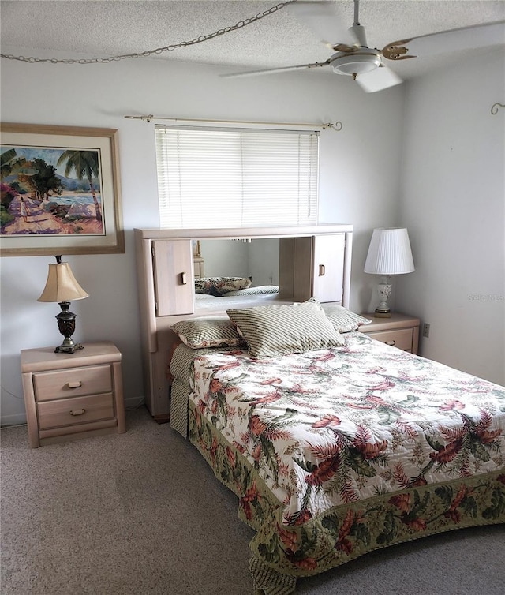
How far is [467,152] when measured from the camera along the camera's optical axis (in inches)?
132

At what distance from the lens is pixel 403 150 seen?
155 inches

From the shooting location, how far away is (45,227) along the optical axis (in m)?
3.08

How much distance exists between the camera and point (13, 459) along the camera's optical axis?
2.73m

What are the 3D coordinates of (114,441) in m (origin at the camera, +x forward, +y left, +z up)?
(2.94, 0.85, -0.89)

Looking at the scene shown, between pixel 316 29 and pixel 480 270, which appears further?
pixel 480 270

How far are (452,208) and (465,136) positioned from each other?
0.50 metres

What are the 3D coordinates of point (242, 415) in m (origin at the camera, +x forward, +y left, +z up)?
(2.10, 0.04, -0.52)

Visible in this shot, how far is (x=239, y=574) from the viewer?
1.86 metres

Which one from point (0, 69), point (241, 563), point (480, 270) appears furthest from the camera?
point (480, 270)

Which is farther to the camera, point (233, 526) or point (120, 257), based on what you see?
point (120, 257)

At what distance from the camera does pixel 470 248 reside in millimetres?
3406

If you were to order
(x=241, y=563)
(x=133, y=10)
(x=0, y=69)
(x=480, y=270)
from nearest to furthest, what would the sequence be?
(x=241, y=563) < (x=133, y=10) < (x=0, y=69) < (x=480, y=270)

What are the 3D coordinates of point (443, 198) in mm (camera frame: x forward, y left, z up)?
(3586, -1439, 745)

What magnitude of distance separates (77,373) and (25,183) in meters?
1.24

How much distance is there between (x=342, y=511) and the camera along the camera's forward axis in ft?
5.80

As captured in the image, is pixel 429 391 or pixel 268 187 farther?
pixel 268 187

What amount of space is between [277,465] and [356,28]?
169cm

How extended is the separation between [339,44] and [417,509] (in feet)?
6.12

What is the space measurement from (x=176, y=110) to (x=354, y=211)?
161 centimetres

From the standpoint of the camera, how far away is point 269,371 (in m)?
2.53

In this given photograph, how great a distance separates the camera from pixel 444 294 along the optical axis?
3.64 metres

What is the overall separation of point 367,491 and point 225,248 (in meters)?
2.02
